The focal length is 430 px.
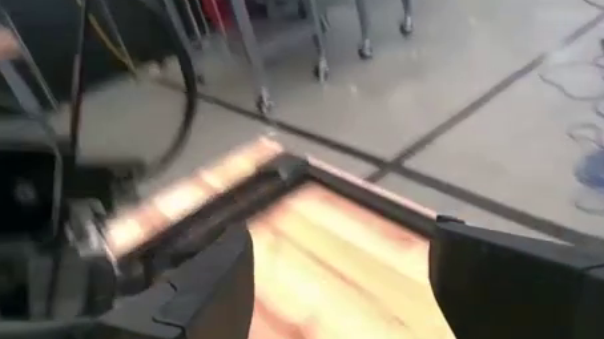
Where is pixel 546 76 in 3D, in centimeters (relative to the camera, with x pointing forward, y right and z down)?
(265.4, 151.7, -57.9)

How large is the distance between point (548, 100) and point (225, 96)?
2.392 m

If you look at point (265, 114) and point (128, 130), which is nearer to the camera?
point (265, 114)

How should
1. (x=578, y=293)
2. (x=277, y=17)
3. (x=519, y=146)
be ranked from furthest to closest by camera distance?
(x=277, y=17) → (x=519, y=146) → (x=578, y=293)

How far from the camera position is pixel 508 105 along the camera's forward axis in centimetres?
248.0

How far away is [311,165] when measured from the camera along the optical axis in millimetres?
660

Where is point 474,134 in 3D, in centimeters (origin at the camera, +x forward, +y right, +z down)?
(230.3, 92.4, -18.6)

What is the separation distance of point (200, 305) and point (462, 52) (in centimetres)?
357.0

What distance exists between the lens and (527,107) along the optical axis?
241.9 centimetres

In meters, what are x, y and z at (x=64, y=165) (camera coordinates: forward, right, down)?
(0.186, -0.104, -0.002)

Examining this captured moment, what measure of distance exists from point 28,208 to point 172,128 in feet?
10.802

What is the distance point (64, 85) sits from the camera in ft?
13.547

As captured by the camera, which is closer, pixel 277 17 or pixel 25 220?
pixel 25 220

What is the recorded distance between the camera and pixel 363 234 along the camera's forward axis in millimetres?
531

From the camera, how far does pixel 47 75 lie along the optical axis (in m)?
4.020

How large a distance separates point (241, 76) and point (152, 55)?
1.250m

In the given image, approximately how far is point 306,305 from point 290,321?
25 millimetres

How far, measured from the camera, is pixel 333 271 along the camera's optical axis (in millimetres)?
493

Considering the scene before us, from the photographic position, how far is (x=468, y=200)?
1892mm

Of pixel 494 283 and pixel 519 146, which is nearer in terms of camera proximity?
pixel 494 283

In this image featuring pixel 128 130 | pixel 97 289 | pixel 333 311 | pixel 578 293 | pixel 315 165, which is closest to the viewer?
pixel 578 293

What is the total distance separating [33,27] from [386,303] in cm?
450.3

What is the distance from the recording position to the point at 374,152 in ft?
7.869
